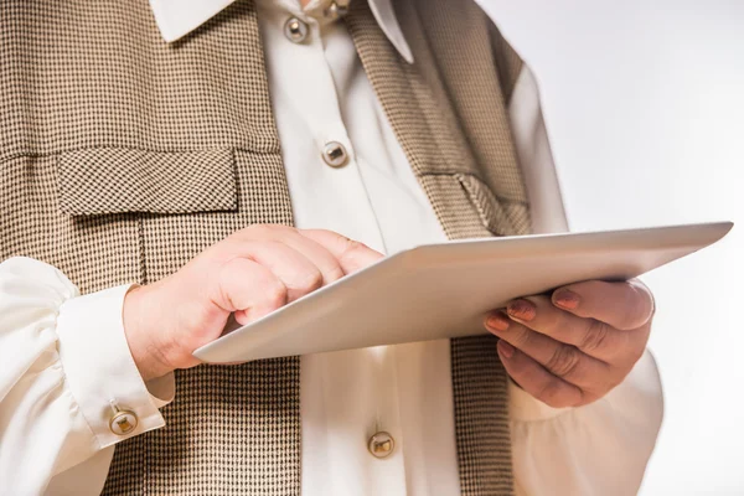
Q1. length the tablet computer at (450, 289) please
Give it in inches.
A1. 10.7 inches

Q2. Depth to the vest pocket flap at (145, 181), please. Give it in inches.
A2. 31.6 inches

Q3. Roughly how far is the tablet computer at (450, 289) from the shirt cuff at (107, 367) in the actual scene in inches?
A3. 7.7 inches

